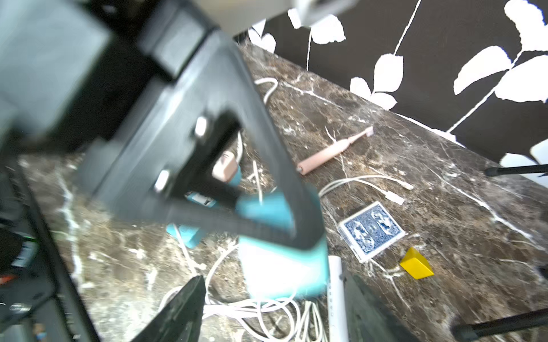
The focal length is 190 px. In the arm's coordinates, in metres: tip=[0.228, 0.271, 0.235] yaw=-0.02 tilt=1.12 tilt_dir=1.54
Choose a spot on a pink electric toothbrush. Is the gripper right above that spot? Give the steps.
Pink electric toothbrush: at (328, 154)
Going straight down, the gripper lands at: (268, 316)
Offset right in the image ≈ 0.125 m
Offset up in the image ≈ 0.269 m
Image right, in the arm's axes = (cos(yaw), sin(yaw)) = (cos(-0.02), sin(-0.02)) = (1.000, -0.020)
Image up, in the arm's axes = (-sin(yaw), cos(yaw)) = (0.020, 1.000)
Move = offset right × image right + offset up × image up = 0.125 × (1.000, -0.020) + 0.269 × (0.020, 1.000) = (0.130, 0.267) m
New position = tip + move = (0.228, 0.271) + (0.130, 0.267) = (0.358, 0.538) m
Length of the move = √(0.130² + 0.267²) = 0.297 m
Lined up (within 0.02 m)? 0.297 ≥ 0.02, so no
